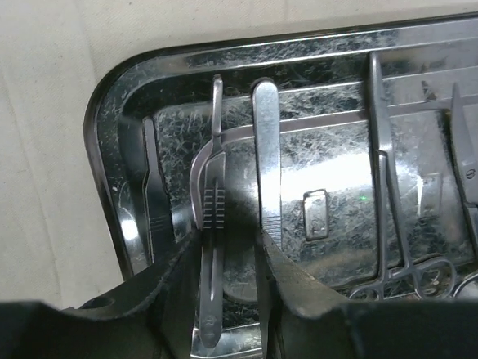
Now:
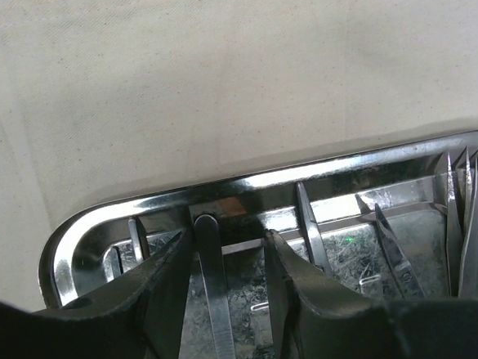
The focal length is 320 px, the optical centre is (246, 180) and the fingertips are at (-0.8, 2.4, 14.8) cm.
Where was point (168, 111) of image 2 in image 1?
out of view
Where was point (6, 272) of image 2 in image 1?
[46, 134]
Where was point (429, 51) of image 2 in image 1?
out of view
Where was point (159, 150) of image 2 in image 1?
[220, 0]
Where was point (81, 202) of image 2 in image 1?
[128, 55]
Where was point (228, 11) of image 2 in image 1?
out of view
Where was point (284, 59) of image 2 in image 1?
out of view
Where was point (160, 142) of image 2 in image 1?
out of view
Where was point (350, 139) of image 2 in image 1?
[434, 6]
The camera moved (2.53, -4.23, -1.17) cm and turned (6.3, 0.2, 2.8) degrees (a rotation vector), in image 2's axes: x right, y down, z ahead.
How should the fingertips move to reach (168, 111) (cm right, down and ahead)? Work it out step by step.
Same point in image 1: out of view, so can't triangulate
Depth by eye ≈ 13.9 cm
Right of the camera = (x − centre x) × depth / focal length = (168 − 246) × 13.9 / 320 = -3.4 cm
Down from the camera = (y − centre y) × depth / focal length = (111 − 180) × 13.9 / 320 = -3.0 cm
Offset = (right, down, depth) − fingertips = (-3.4, -3.0, 13.9) − (-0.8, 2.4, 14.8) = (-2.6, -5.4, -0.9) cm
If I closed now, would that point be between the fingertips? no
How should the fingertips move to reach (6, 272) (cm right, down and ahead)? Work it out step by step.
Same point in image 1: (46, 134)
Lens distortion: small
With the camera's turn undone = (46, 134) rotated by (-6.3, -0.2, -2.8) degrees = (45, 179)
Parallax in y = 179 − 272 = -93 px
Pixels from centre = 179 − 180 = -1 px
Depth = (focal length × move down − pixels from centre × move ahead) / parallax = (320 × (-4.23) − (-1) × (-1.17)) / (-93) = (-1353.6 − 1.17) / (-93) = -1354.77 / (-93) = 14.6 cm
Right of the camera ≈ -11.2 cm
Down from the camera ≈ 4.2 cm
Offset = (right, down, depth) − fingertips = (-11.2, 4.2, 14.6) − (-0.8, 2.4, 14.8) = (-10.4, 1.8, -0.2) cm
If I closed now, would that point be between the fingertips? no
